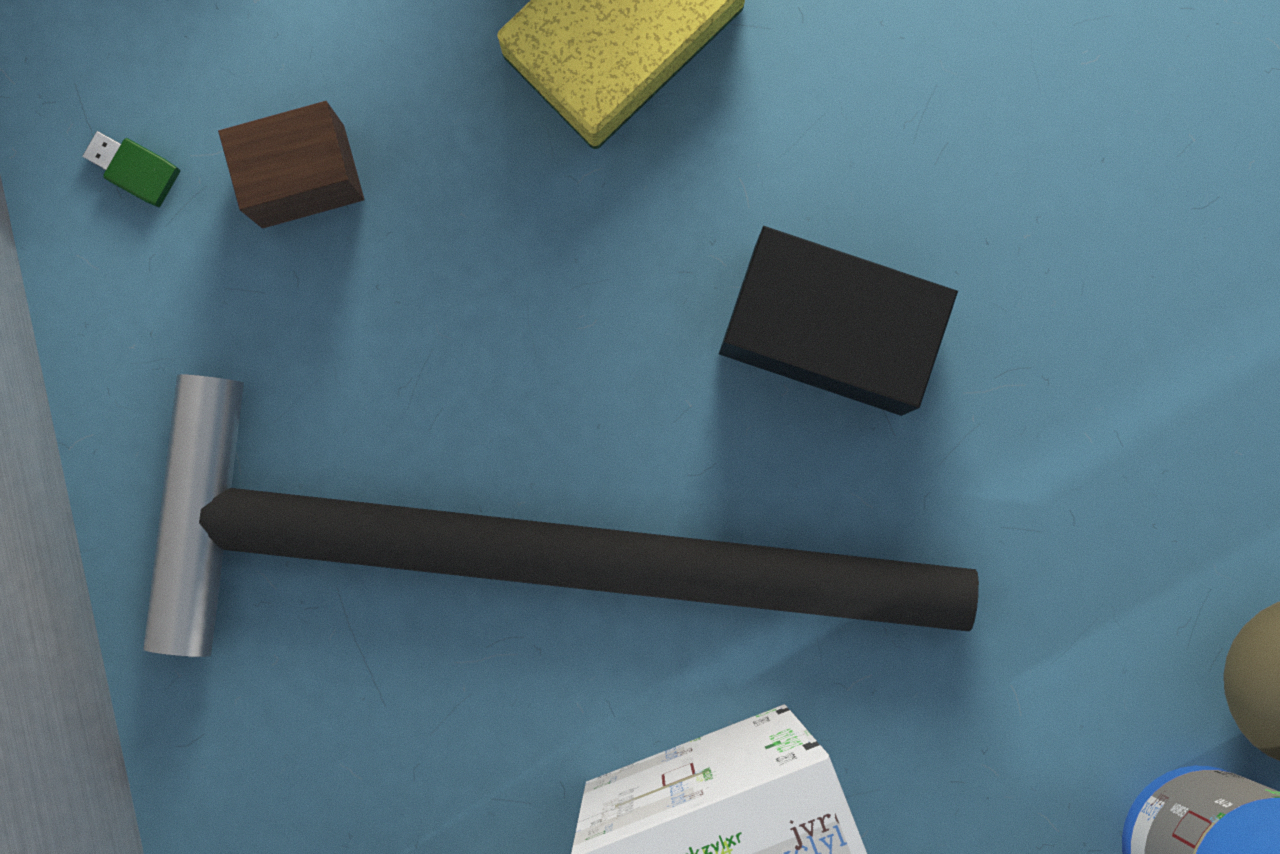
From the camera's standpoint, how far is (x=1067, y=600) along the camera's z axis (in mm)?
809

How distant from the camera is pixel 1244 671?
0.762 meters

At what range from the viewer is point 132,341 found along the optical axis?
81.4 cm

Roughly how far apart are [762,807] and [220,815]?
280 millimetres

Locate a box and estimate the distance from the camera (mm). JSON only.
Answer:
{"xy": [838, 322], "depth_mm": 760}

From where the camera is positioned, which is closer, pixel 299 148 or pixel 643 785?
pixel 643 785

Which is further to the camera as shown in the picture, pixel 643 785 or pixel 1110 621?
pixel 1110 621

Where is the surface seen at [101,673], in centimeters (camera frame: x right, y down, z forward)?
(-21.6, 9.9, 80.0)

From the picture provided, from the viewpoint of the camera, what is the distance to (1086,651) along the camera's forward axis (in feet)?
2.650

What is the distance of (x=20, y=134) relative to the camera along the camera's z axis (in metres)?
0.818

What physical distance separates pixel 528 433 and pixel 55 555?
191 mm

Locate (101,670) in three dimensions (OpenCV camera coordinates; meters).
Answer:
(-0.216, 0.098, 0.801)

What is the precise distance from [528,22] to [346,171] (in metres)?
0.093

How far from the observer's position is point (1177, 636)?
808mm

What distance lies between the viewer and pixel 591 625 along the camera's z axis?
808 millimetres

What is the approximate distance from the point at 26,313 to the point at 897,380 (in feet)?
1.155

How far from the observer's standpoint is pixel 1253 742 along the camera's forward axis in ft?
2.531

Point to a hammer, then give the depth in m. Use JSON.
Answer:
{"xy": [485, 547], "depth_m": 0.784}
